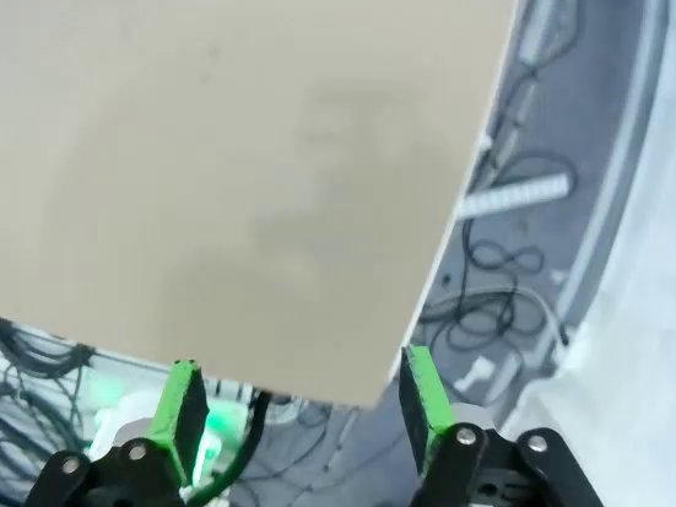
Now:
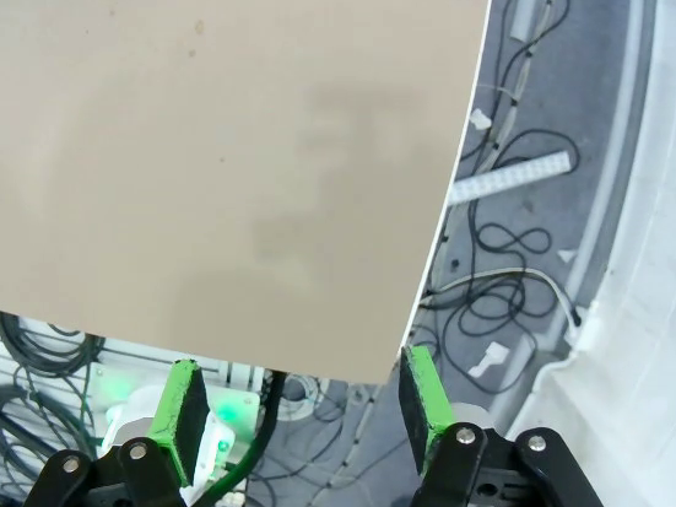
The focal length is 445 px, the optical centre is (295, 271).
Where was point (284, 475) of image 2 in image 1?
[265, 477]
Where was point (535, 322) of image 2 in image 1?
[523, 339]
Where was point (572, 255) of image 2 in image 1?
[564, 277]
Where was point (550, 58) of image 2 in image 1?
[556, 83]
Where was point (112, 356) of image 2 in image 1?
[103, 361]
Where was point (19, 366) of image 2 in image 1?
[10, 364]
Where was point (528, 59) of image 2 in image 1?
[534, 83]
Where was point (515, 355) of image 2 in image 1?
[502, 371]
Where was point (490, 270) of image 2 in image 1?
[481, 287]
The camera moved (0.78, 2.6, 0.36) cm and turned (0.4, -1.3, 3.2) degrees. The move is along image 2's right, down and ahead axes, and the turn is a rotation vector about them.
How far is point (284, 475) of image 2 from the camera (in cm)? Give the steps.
In image 1: (265, 477)
Lens distortion: too large to triangulate
Depth by eye ~ 145.0 cm
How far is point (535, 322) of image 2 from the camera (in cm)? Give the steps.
In image 1: (523, 339)
Lens distortion: too large to triangulate
Depth by eye ~ 125.6 cm
